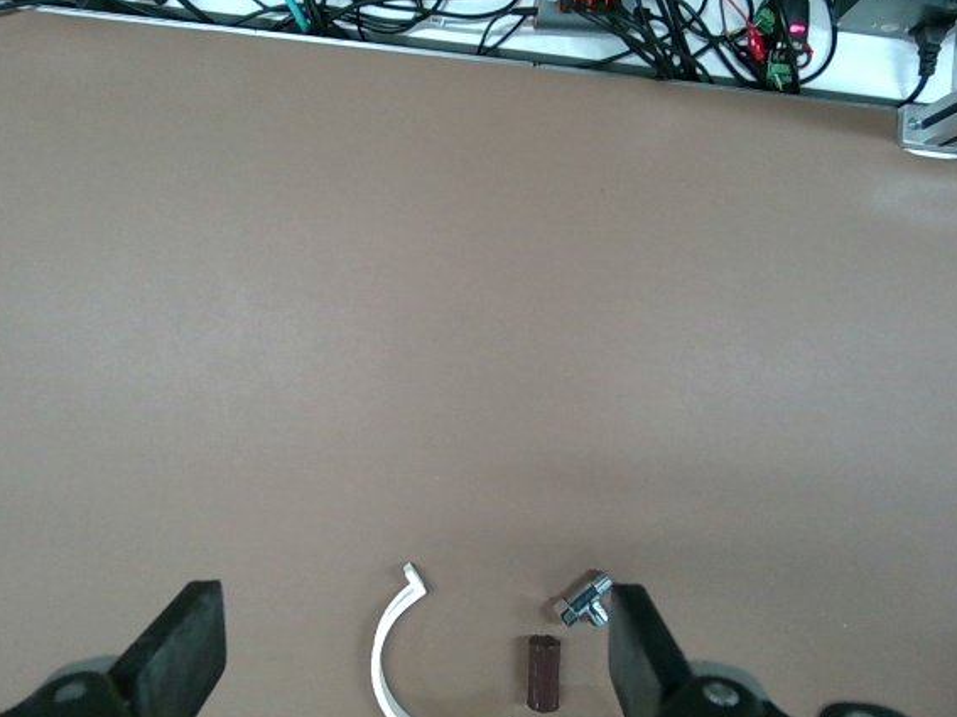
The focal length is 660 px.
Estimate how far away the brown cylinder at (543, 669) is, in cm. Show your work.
Actual size ≈ 6.6 cm
Endpoints: (542, 711), (545, 635)
Size in pixels = √((545 - 542)² + (711 - 635)²) = 76 px
Depth = focal length · actual size / size in pixels = 660 · 6.6 / 76 = 57.3 cm
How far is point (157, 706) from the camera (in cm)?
11.8
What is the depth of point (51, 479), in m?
0.594
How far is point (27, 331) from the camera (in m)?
0.597
